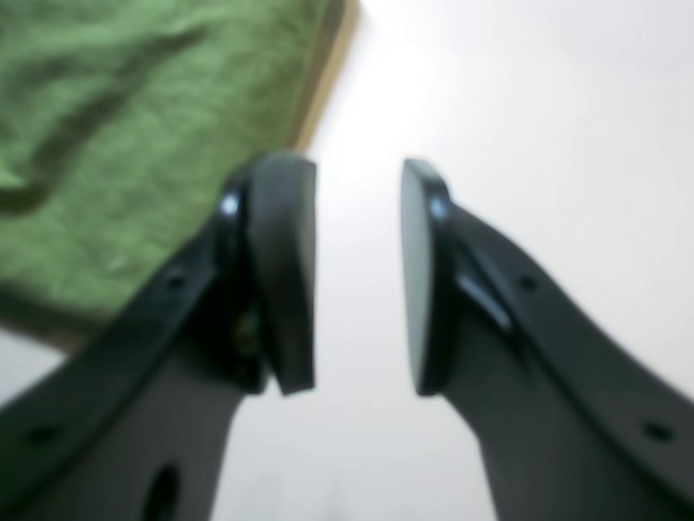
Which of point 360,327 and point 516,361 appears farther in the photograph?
point 360,327

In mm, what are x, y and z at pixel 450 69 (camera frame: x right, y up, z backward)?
(41, 76, -219)

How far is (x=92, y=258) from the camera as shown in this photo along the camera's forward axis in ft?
0.57

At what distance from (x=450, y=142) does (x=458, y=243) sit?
0.13m

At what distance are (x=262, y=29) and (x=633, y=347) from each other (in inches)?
6.48

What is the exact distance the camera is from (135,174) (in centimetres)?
17.4

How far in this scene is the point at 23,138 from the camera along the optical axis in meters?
0.17

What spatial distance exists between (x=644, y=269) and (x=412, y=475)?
11.2cm

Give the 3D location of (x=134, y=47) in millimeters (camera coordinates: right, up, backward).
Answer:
(-65, 66, -171)

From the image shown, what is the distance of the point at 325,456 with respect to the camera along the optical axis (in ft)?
0.59

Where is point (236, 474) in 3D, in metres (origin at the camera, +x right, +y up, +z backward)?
(-0.034, -0.067, -0.178)

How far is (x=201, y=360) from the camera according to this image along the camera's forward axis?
8.1 cm

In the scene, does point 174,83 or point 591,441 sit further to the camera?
point 174,83

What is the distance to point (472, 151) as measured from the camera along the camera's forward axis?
21.1cm

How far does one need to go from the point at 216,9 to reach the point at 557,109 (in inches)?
5.24

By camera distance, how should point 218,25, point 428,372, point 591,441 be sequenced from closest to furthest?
point 591,441 → point 428,372 → point 218,25

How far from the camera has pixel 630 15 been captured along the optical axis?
23.1 cm

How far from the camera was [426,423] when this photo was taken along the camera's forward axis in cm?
18.5

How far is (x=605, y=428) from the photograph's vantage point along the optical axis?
5.6 centimetres

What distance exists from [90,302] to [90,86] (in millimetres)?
67

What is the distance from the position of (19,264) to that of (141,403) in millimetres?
138

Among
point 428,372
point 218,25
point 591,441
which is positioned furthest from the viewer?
point 218,25

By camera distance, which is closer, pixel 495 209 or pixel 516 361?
pixel 516 361
